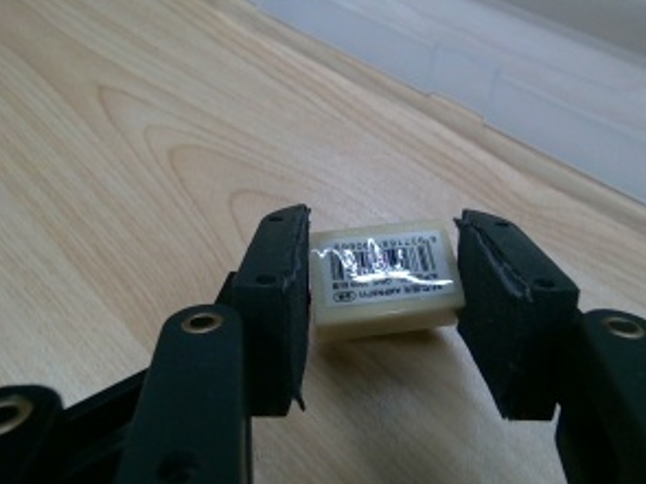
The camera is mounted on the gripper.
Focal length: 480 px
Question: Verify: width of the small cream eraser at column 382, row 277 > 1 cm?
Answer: yes

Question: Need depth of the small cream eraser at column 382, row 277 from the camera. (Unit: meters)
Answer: 0.092 m

